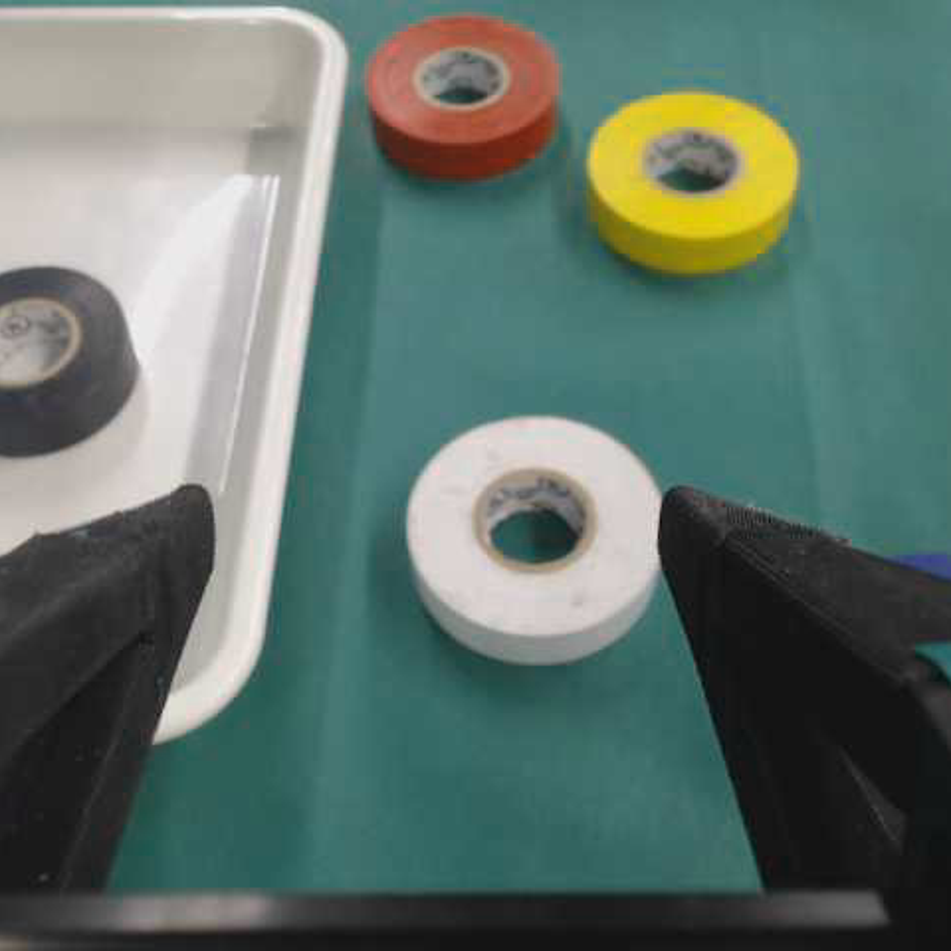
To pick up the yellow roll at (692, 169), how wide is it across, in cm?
7.3cm
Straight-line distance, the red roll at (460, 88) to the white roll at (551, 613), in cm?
24.6cm
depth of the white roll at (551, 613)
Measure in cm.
35.4cm
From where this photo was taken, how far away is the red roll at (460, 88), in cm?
50.5cm
